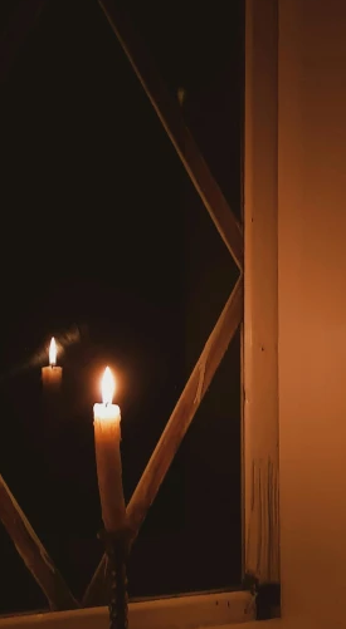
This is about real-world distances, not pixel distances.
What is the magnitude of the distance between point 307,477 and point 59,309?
14.8 inches

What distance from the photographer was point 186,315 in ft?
4.16

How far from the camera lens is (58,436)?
1100 millimetres

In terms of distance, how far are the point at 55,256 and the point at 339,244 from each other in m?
0.36

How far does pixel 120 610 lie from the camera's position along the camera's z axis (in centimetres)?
93

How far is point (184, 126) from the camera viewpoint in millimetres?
1224

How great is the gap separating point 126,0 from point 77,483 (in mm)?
619

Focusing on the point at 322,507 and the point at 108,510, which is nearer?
the point at 108,510

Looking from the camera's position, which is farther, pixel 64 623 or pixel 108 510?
pixel 64 623

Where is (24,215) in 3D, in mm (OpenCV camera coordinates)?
(-187, -125, 1199)

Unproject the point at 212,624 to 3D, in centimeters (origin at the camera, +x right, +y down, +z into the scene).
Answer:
(5, 38, 116)

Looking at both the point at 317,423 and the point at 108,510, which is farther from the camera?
the point at 317,423

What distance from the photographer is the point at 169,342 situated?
1266 millimetres

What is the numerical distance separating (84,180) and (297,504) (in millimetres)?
490

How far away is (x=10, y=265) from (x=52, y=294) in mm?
64

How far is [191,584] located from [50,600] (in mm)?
191

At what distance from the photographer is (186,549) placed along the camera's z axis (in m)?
1.25

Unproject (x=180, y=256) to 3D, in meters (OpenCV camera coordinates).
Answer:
(0.01, -0.08, 1.27)

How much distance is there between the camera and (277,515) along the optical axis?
1.19m

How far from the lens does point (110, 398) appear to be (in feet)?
2.95

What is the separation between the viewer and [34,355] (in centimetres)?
120
